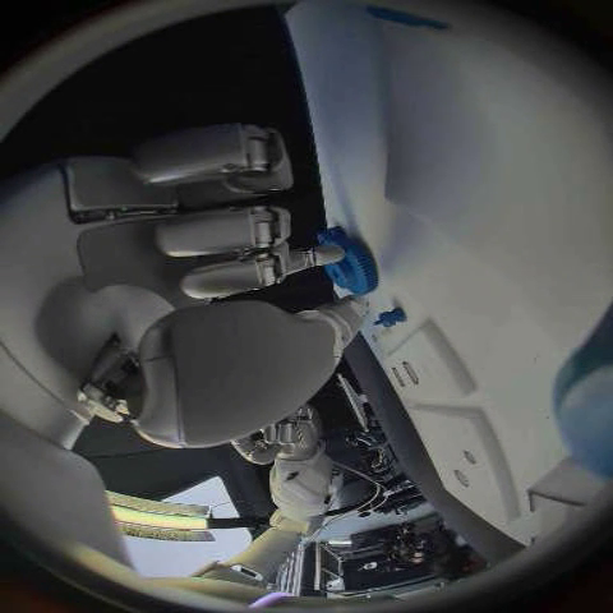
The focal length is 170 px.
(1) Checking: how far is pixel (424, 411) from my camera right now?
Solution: 137 millimeters
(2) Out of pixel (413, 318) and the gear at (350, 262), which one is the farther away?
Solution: the gear at (350, 262)
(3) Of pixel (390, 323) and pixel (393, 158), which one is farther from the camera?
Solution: pixel (390, 323)
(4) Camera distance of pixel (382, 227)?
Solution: 111 millimeters
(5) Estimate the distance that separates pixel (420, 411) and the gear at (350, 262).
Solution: 168 millimeters
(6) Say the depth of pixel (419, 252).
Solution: 88 millimeters
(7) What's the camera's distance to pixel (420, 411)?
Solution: 149 millimeters
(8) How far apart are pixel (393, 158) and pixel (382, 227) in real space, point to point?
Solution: 52 millimeters
